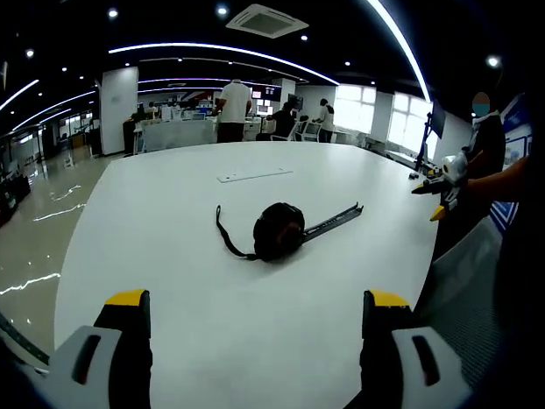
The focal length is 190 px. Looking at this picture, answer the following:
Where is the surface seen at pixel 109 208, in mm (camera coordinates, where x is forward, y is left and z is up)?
(352, 430, -6)

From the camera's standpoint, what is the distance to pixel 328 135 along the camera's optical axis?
16.037 ft

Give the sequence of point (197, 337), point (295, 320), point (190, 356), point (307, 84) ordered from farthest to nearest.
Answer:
point (307, 84) → point (295, 320) → point (197, 337) → point (190, 356)

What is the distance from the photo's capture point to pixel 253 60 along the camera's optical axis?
4688mm

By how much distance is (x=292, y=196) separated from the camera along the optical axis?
523 mm

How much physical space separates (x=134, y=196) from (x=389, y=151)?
365.6 centimetres

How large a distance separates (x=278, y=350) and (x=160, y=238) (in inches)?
10.93

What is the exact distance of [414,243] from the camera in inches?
14.72

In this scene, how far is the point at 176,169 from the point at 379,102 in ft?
21.302

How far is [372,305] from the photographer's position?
0.275 ft

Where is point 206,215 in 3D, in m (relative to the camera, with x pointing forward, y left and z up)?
(0.390, 0.145, -0.023)

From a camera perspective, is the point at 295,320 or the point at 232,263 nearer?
the point at 295,320

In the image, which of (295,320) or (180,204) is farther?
(180,204)

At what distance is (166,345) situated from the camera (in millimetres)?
140

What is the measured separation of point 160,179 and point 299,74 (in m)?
7.364

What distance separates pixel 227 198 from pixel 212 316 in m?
0.322

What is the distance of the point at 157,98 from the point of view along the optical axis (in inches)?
193.07

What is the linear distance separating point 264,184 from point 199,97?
22.616 feet

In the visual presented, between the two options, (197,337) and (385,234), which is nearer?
(197,337)

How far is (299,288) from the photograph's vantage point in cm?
25.0

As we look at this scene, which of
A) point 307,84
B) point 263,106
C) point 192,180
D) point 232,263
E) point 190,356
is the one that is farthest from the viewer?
point 307,84

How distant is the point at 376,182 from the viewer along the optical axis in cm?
79.2

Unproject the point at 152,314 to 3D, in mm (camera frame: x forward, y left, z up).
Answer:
(171, 153, -142)
